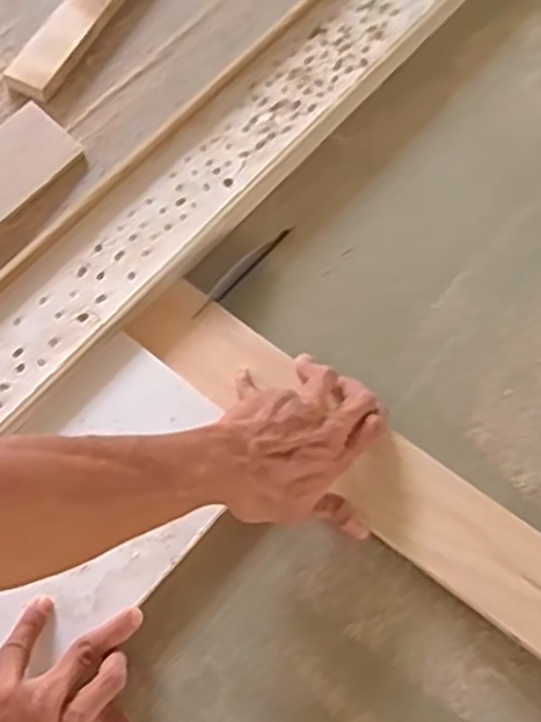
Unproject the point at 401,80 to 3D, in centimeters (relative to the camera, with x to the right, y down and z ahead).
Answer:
(12.2, -27.0, 80.8)

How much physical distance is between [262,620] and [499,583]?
17.2 centimetres

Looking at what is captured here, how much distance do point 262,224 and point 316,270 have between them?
6.6cm

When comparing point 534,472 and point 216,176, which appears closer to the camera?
point 534,472

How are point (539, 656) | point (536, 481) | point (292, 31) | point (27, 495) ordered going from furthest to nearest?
1. point (292, 31)
2. point (536, 481)
3. point (539, 656)
4. point (27, 495)

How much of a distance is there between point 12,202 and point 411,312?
0.372 metres

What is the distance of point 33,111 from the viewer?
727 mm

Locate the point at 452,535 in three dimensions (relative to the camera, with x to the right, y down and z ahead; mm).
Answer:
(131, 131, 589)

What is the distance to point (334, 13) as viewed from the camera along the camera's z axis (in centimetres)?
82.2

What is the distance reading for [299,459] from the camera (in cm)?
54.6

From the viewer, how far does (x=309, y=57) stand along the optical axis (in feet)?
2.604

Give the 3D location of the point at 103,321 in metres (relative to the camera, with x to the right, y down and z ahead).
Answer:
(-0.141, -0.032, 0.639)

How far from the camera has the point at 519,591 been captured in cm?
57.4

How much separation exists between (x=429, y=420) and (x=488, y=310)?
11.7cm

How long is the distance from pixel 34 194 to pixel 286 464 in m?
0.368

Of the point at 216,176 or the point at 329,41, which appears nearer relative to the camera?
the point at 216,176

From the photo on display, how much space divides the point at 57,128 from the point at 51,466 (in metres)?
0.463

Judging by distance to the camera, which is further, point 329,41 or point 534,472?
point 329,41

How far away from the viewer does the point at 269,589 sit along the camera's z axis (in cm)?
56.7

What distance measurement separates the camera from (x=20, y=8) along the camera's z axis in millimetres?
826

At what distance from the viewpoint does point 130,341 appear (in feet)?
2.081

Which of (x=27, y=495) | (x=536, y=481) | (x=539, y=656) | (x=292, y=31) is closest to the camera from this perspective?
(x=27, y=495)

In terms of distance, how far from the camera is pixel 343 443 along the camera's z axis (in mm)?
570
